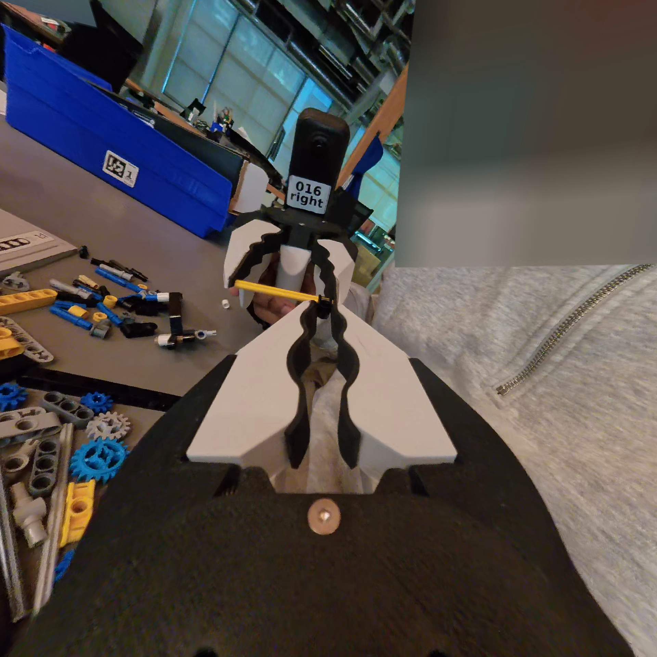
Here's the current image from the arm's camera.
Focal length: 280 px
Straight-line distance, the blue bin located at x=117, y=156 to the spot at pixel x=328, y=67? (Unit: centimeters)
573.4

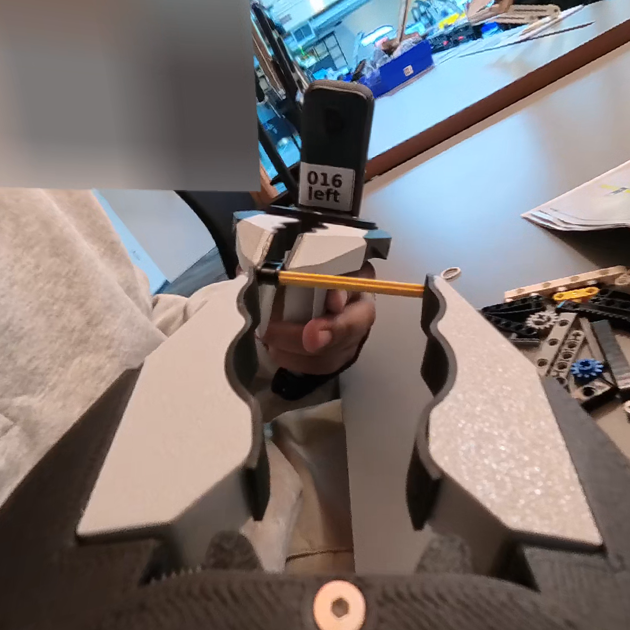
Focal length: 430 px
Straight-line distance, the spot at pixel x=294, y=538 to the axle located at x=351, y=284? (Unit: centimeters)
15.4

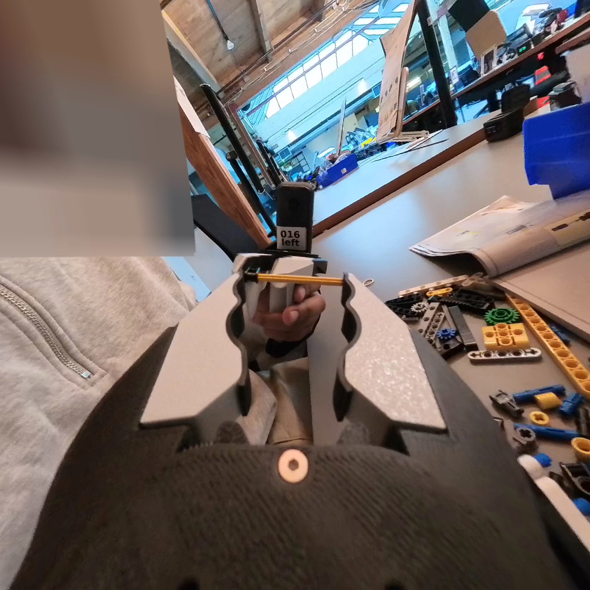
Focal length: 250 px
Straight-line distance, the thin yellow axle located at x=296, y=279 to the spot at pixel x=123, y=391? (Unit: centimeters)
10.4

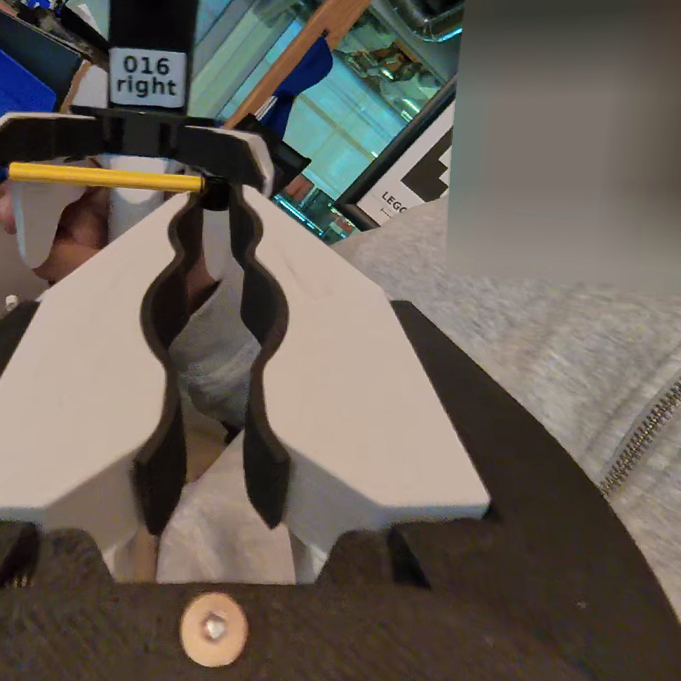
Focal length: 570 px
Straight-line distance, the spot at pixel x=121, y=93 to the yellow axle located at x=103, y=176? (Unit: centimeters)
16.5

